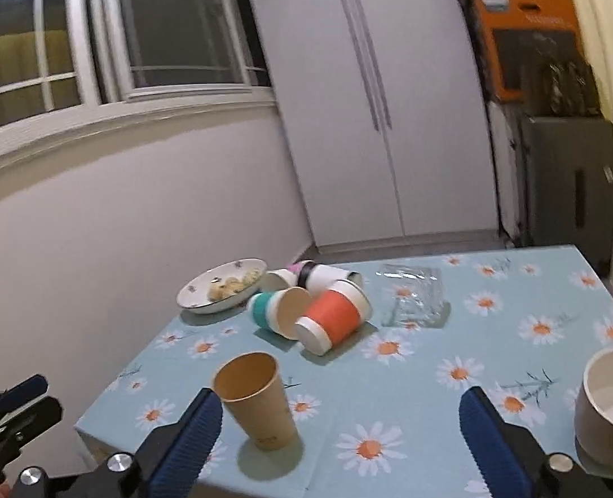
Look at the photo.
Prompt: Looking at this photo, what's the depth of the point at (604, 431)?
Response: It's 6 in away.

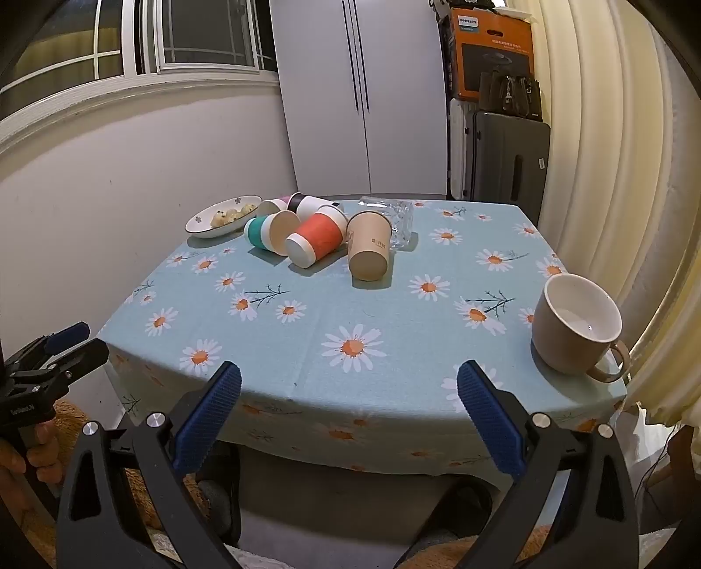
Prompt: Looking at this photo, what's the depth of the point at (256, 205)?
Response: It's 24 in away.

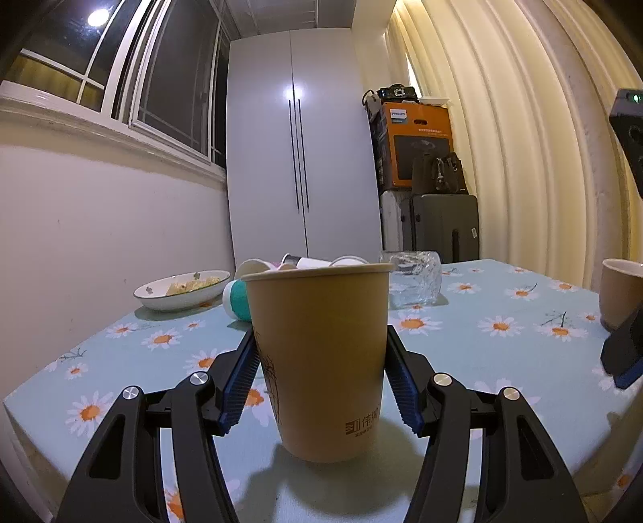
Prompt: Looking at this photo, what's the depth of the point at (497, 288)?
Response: It's 13 in away.

